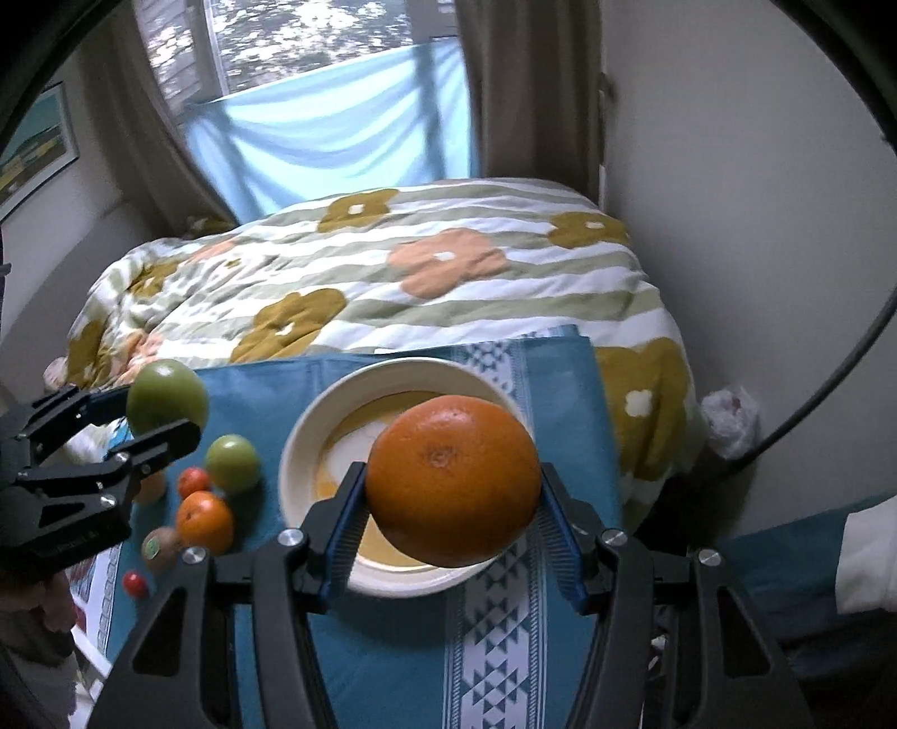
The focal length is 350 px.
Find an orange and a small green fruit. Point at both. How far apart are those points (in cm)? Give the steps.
Orange: at (453, 484), depth ≈ 8.9 cm
Small green fruit: at (231, 459), depth ≈ 24.8 cm
Offset across the image ≈ 19.2 cm
Depth offset = 24.8 - 8.9 = 15.9 cm
Distance = √(offset across the image² + depth offset²) = √(19.2² + 15.9²) = 24.9 cm
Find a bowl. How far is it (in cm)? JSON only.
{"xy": [378, 381], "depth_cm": 30.8}
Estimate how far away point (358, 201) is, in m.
1.025
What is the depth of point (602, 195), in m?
1.104
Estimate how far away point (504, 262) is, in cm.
75.2
